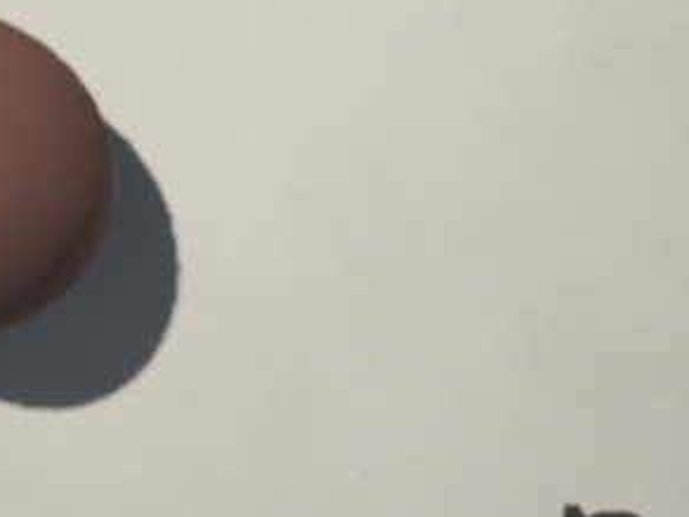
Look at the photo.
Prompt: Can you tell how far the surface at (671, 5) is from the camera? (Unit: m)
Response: 0.26 meters

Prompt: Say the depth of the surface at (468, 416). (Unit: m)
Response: 0.26 meters

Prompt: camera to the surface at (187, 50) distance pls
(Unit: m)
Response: 0.24 meters

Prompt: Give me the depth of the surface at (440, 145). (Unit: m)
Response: 0.25 meters

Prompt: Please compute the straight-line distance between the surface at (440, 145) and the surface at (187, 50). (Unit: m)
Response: 0.06 meters

